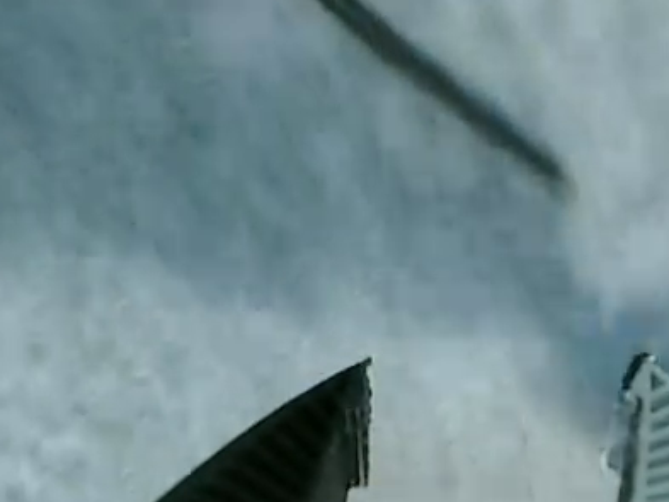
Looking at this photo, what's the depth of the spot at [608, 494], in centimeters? 15.1
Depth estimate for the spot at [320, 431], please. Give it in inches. 4.5
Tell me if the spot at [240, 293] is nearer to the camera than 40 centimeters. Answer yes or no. Yes
